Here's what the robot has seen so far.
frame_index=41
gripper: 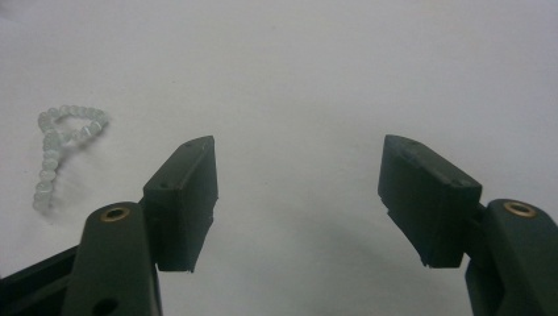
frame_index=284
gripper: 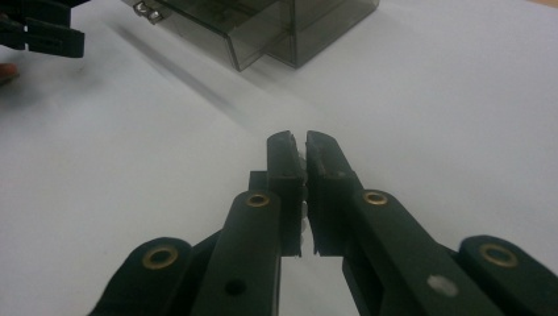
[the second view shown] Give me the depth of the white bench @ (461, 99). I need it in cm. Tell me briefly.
About 22.5 centimetres.
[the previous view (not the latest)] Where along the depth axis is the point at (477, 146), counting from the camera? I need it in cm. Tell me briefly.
Close to 15.2 centimetres.
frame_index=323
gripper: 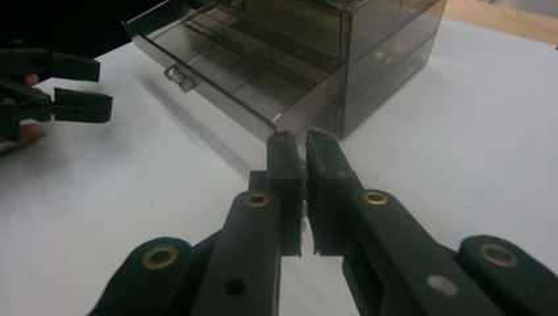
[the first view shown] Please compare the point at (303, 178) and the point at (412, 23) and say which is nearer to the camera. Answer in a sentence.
The point at (303, 178) is nearer the lens.
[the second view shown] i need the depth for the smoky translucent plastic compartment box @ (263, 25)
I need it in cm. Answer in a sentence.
The smoky translucent plastic compartment box @ (263, 25) sits about 21.3 centimetres away.
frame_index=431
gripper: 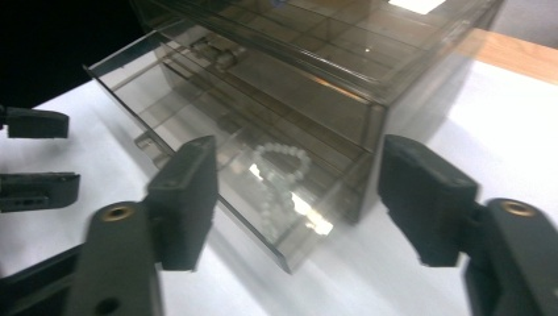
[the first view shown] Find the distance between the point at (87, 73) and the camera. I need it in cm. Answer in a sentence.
I'd say 20.0 centimetres.
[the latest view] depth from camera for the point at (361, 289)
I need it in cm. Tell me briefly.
Somewhere near 16.9 centimetres.
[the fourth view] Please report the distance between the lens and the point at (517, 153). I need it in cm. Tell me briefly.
About 21.8 centimetres from the camera.
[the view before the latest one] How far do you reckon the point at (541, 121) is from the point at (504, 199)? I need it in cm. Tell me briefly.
~8.9 centimetres
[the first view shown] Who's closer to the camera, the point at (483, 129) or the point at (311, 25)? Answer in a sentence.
The point at (483, 129) is in front.
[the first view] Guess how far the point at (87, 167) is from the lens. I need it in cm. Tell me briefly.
15.6 centimetres, roughly.
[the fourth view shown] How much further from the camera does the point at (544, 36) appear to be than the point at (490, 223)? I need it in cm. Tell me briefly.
38.7 centimetres.
